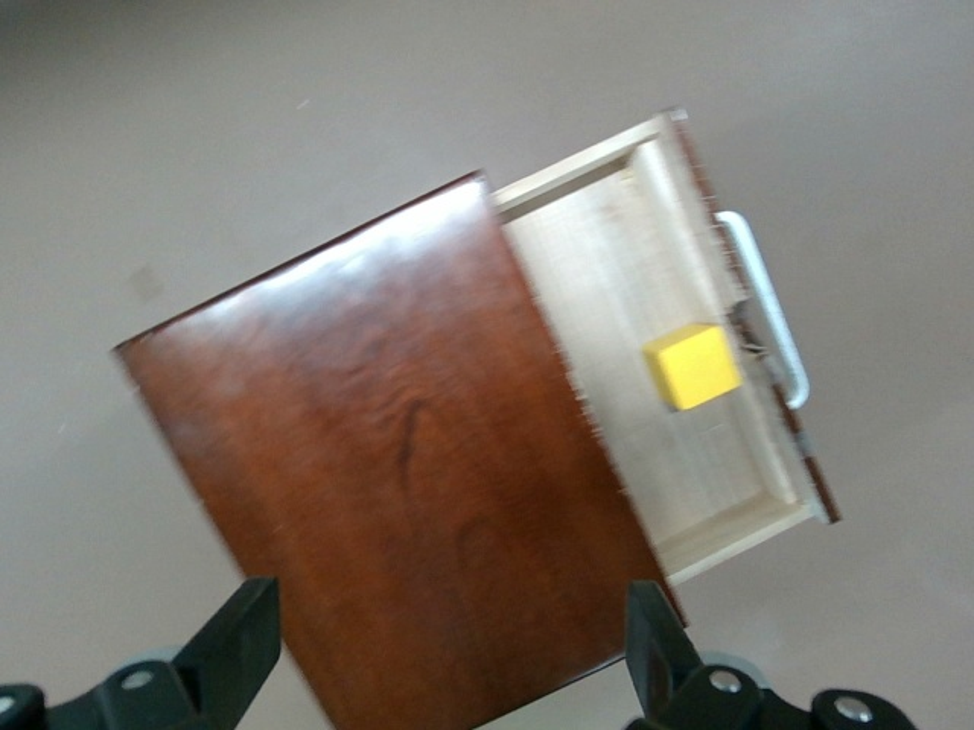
Operator: I need to point straight at the yellow block seen at <691, 364>. How much left/right, how much up/down? (Unit: centimetres)
Robot: 15.7 right; 4.4 up
Operator: Still short of the yellow block seen at <691, 364> after the jaws advance 10 cm straight ahead? True or false?
Robot: True.
